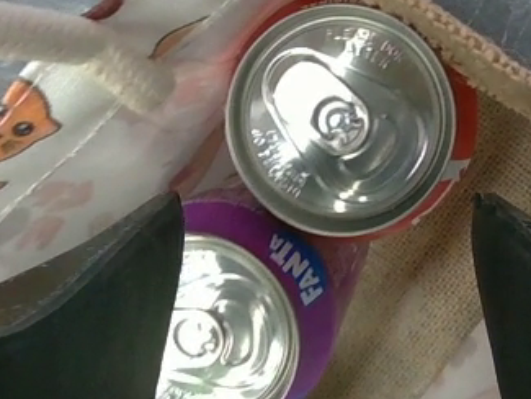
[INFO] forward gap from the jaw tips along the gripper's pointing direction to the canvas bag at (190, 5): 23 millimetres.
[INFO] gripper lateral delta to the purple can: Left: 15 millimetres.
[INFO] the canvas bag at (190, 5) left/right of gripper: Left.
